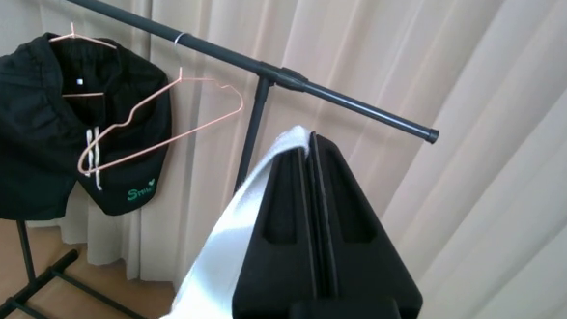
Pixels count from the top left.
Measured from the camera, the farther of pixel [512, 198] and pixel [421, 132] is pixel [512, 198].
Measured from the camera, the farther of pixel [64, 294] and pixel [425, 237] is pixel [64, 294].
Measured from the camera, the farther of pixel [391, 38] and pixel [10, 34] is pixel [10, 34].
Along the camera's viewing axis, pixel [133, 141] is 84 cm out.
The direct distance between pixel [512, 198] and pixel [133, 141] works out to 96 cm.
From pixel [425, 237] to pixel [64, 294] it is 139 cm.
